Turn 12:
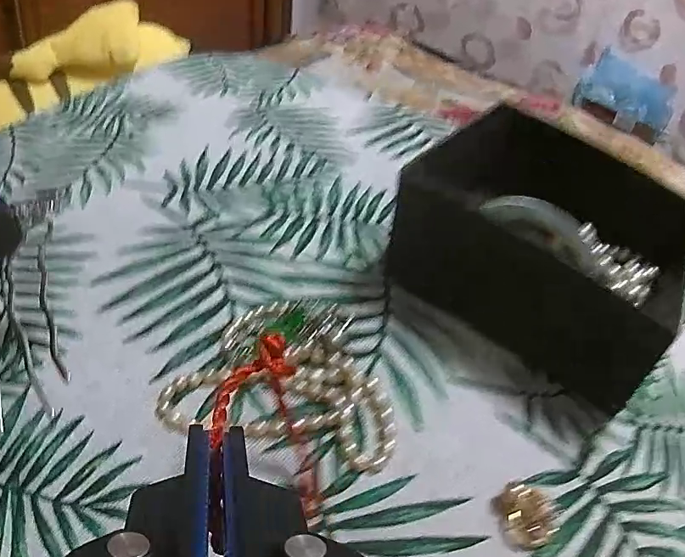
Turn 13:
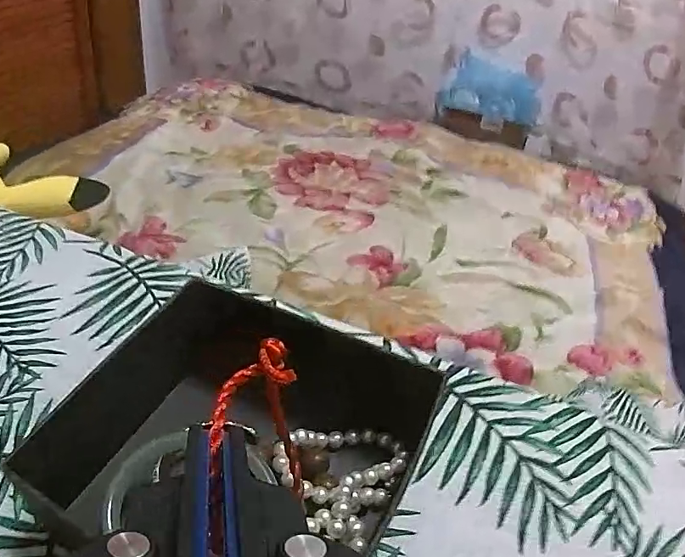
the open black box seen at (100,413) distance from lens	8 in
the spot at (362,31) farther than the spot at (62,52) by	31 in
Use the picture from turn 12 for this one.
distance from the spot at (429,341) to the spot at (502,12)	80 in
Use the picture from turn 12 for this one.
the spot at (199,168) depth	12 in
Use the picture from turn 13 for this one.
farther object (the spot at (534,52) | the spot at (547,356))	The spot at (534,52)
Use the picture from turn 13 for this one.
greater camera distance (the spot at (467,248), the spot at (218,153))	The spot at (218,153)
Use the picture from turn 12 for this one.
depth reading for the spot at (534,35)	72 in
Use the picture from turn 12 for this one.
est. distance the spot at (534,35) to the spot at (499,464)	81 in
